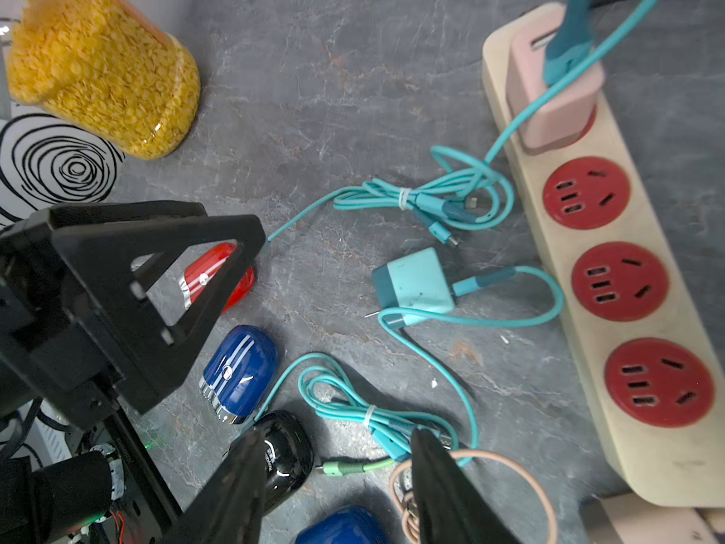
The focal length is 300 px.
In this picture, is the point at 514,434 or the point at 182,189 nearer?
the point at 514,434

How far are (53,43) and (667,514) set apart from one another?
51.1 centimetres

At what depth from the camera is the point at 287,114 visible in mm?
293

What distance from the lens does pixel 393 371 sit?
226 mm

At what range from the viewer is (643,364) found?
153mm

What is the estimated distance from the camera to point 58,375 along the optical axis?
98 millimetres

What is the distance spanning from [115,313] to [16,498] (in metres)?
0.304

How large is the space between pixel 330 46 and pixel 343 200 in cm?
15.5

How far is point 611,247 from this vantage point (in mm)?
163

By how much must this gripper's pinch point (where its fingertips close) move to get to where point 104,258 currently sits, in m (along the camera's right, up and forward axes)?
(-0.080, 0.055, 0.001)

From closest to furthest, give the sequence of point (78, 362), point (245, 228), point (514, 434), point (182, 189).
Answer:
point (78, 362) < point (245, 228) < point (514, 434) < point (182, 189)

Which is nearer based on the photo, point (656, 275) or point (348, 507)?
point (656, 275)

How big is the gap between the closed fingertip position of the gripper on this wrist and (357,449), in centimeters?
15.3

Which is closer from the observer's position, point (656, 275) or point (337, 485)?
point (656, 275)

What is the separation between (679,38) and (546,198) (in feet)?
0.386

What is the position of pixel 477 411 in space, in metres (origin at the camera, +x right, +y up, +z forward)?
(0.073, -0.083, 0.203)

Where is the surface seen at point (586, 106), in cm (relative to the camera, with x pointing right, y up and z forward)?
(9.5, 6.6, 13.8)

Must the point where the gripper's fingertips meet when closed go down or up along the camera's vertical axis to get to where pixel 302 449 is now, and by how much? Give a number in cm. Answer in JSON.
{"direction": "down", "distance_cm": 7.4}

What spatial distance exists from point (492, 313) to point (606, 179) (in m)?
0.090

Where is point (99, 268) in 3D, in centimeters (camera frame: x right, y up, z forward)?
(-8.9, 0.1, 9.5)

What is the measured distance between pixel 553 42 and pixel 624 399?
0.148m

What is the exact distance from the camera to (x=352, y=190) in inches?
9.90

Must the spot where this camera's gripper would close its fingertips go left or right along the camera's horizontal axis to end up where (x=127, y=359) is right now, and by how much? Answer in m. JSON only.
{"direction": "left", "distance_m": 0.079}

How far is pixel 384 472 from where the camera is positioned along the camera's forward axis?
0.220m

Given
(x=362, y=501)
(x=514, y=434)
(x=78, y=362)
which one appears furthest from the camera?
(x=362, y=501)

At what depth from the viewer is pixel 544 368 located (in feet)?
0.633

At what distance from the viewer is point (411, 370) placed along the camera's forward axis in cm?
22.2
